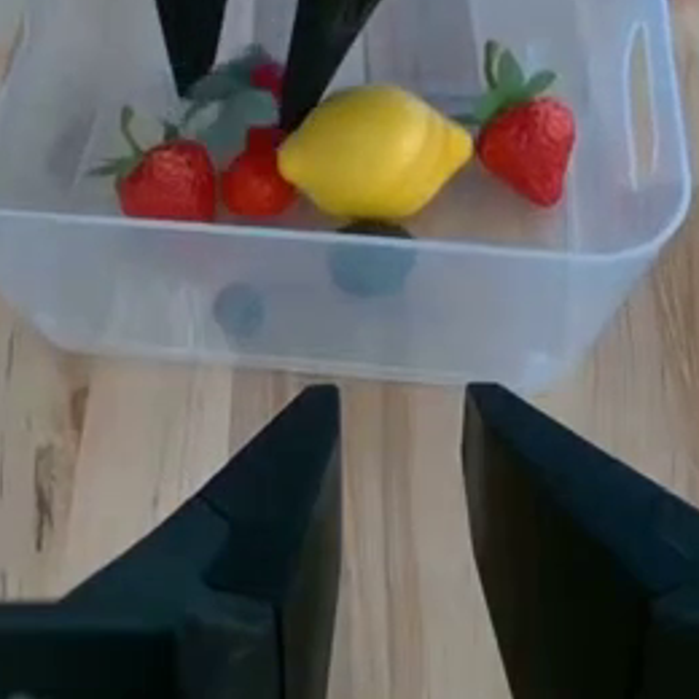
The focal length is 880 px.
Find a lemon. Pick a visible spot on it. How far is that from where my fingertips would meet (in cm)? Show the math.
Where the fingertips would meet: pixel (416, 422), depth ≈ 10.9 cm
Lemon: pixel (372, 157), depth ≈ 26.9 cm
Ahead = object depth − fingertip depth = 26.9 − 10.9 = 16.0 cm
Right of the fingertips ≈ 0.2 cm
Down from the fingertips ≈ -5.4 cm
Total distance = √(ahead² + right² + down²) = √(16.0² + 0.2² + (-5.4)²) = 16.9 cm
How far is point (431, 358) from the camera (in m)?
0.26
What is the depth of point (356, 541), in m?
0.24
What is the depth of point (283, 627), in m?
0.06
